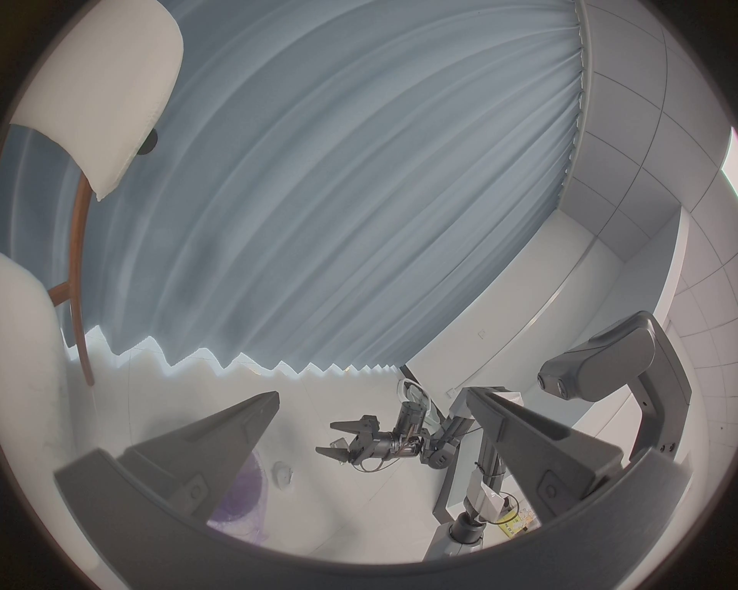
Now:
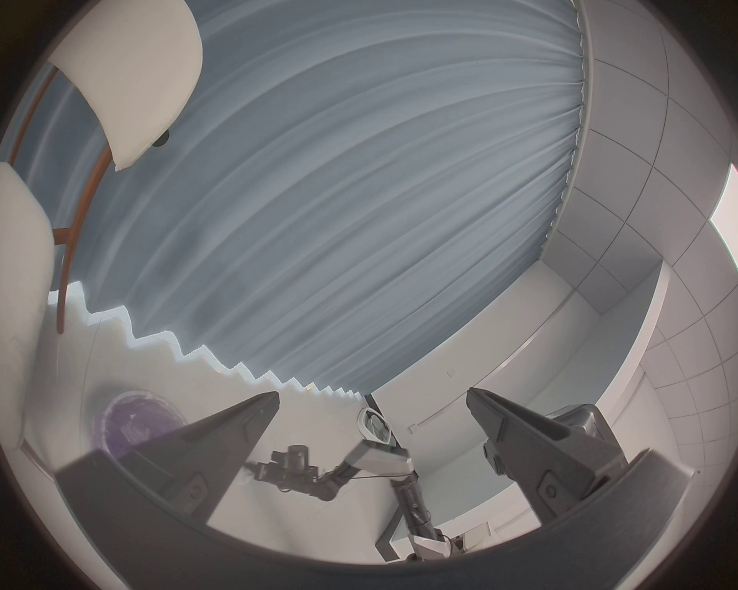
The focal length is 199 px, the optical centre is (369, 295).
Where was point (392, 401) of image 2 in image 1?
[426, 368]
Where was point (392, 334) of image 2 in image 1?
[423, 305]
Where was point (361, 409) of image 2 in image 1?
[399, 381]
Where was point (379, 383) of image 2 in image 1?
[413, 353]
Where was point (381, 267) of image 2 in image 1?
[410, 240]
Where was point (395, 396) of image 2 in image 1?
[429, 363]
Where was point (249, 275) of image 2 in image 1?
[277, 274]
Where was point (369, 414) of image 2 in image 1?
[407, 384]
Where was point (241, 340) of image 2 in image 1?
[278, 340]
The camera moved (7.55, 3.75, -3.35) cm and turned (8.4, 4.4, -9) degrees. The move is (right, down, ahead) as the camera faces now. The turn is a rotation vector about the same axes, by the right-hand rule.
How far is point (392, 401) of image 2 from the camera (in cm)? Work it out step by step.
Match in image 1: (426, 368)
Lens distortion: too large to triangulate
Depth by eye ≈ 197.3 cm
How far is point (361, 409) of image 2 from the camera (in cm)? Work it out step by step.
Match in image 1: (399, 381)
Lens distortion: too large to triangulate
Depth by eye ≈ 179.5 cm
